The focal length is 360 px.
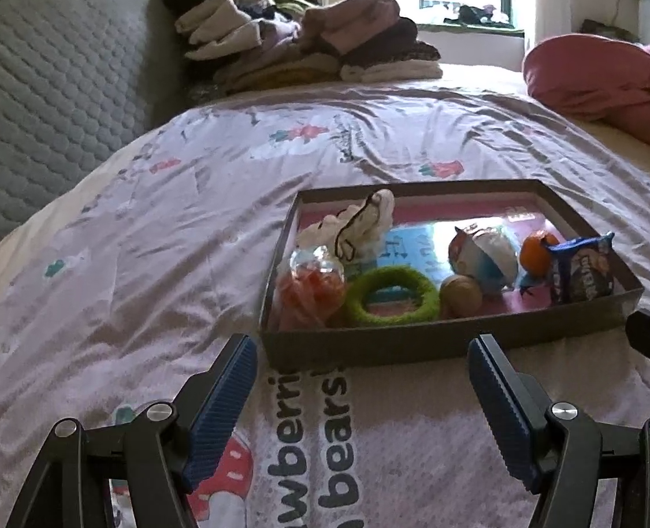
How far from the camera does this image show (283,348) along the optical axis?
236 mm

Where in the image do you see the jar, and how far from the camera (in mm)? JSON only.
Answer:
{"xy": [311, 289], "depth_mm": 237}

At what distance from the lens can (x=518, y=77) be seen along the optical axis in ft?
3.750

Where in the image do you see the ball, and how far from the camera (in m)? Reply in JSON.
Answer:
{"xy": [461, 294], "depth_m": 0.237}

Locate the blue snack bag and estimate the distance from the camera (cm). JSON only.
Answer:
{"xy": [583, 271], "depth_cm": 21.4}

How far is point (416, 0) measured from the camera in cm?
263.6

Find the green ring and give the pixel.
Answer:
(392, 294)

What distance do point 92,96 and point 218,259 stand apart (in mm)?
761

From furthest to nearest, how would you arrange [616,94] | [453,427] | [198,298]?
[616,94]
[198,298]
[453,427]

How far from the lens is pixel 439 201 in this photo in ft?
1.320

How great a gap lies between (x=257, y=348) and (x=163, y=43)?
1.286 metres

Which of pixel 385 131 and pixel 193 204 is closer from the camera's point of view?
pixel 193 204

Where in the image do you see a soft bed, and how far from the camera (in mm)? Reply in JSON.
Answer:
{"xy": [141, 254], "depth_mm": 379}

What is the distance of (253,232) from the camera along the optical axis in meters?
0.393

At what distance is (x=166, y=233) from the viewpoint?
413 mm

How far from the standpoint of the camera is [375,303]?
28.2cm

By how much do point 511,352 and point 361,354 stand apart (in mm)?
107

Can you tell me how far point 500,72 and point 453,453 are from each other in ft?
5.135

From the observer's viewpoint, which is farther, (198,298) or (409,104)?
(409,104)

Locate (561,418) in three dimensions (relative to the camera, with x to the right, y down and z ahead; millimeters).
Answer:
(54, 38, 64)

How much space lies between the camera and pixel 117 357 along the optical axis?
0.842 ft

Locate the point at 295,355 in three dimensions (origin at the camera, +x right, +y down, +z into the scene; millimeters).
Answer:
(-21, 63, 239)

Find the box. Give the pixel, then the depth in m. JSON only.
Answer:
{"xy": [430, 341], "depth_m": 0.222}
